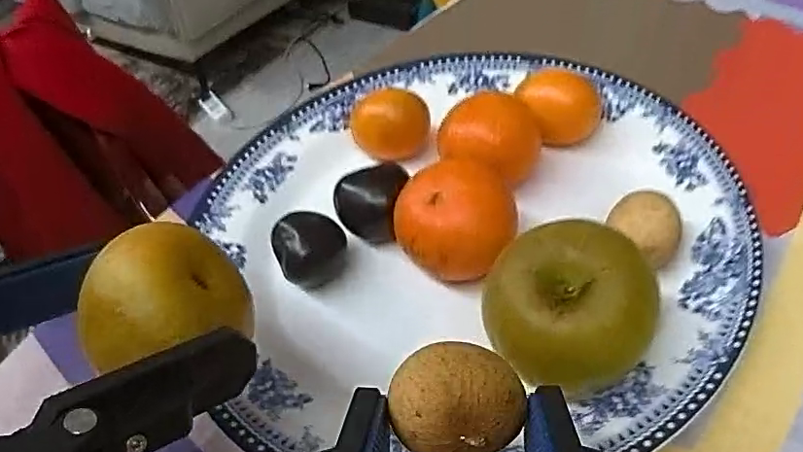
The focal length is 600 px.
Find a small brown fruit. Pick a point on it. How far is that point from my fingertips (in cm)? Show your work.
Where the fingertips would meet: pixel (461, 409), depth ≈ 12.9 cm
Small brown fruit: pixel (455, 400), depth ≈ 11.0 cm
Ahead = object depth − fingertip depth = 11.0 − 12.9 = -1.9 cm
Right of the fingertips ≈ -0.1 cm
Down from the fingertips ≈ -0.7 cm
Total distance = √(ahead² + right² + down²) = √((-1.9)² + (-0.1)² + (-0.7)²) = 2.0 cm
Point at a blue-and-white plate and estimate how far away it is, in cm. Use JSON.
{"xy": [331, 339], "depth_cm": 19.5}
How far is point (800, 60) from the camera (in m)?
0.278
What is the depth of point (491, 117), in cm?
21.5
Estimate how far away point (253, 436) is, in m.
0.161
